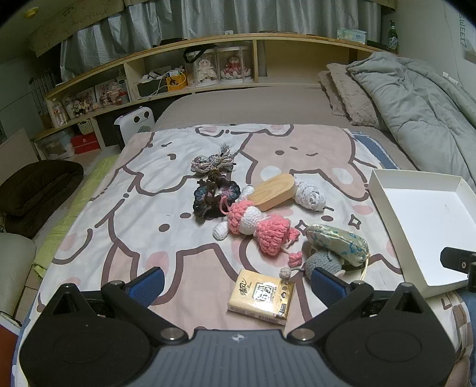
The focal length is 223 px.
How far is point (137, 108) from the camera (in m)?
1.015
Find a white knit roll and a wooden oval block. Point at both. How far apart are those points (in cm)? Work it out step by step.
White knit roll: pixel (309, 195), depth ≈ 37.7 cm
Wooden oval block: pixel (272, 192), depth ≈ 38.4 cm
Gap in the image plane ≈ 6.6 cm
Depth gap = 38.4 - 37.7 = 0.7 cm
Distance = √(gap in the image plane² + depth gap²) = √(6.6² + 0.7²) = 6.6 cm
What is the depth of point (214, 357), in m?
0.051
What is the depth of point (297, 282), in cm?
29.0
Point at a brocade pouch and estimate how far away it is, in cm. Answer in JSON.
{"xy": [337, 243], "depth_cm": 25.8}
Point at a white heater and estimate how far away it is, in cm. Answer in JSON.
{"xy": [136, 125], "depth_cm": 99.7}
